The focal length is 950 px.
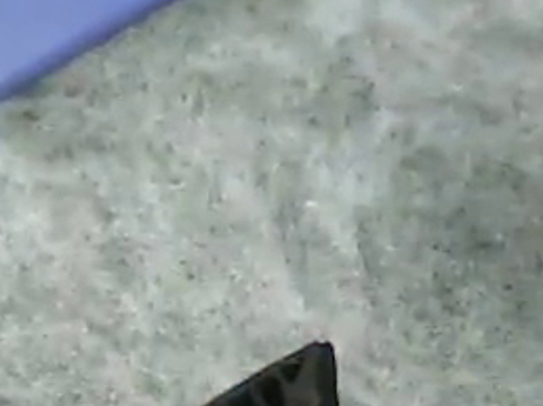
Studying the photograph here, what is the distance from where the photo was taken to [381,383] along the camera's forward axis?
15.5 cm

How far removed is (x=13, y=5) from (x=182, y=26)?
0.076 ft

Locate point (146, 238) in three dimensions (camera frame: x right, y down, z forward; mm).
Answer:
(-20, 6, 155)

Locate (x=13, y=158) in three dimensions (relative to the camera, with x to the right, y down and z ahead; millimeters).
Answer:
(-39, -7, 154)

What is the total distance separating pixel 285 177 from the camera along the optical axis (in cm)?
15.0

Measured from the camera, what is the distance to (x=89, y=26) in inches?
5.55

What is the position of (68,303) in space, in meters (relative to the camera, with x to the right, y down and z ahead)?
(-0.032, 0.016, 0.158)

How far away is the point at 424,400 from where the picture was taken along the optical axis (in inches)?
6.09

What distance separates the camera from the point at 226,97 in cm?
14.9

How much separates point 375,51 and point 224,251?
4.0 centimetres

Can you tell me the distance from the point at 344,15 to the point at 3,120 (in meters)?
0.054

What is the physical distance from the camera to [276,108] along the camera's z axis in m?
0.148

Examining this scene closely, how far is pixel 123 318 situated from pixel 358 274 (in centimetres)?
3.9

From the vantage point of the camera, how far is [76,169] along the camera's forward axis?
154 millimetres

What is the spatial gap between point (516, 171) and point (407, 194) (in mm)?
18

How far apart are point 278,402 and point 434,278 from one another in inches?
1.66

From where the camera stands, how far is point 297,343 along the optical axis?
155mm

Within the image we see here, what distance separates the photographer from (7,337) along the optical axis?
160mm
